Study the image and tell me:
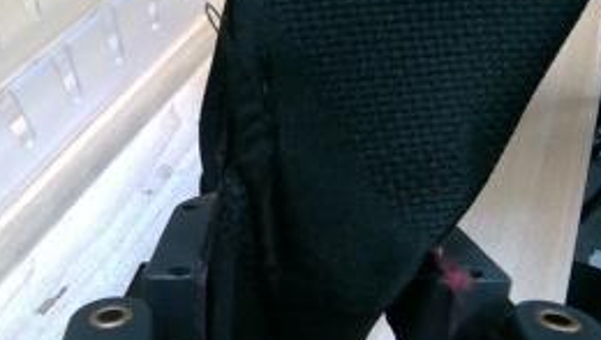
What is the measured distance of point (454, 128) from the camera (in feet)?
0.258

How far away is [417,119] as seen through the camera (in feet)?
0.255

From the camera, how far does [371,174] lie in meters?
0.079

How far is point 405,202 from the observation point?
8.0 centimetres

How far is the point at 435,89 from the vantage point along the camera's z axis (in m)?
0.077

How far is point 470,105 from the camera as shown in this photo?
0.257ft

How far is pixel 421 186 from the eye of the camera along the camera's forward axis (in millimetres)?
80
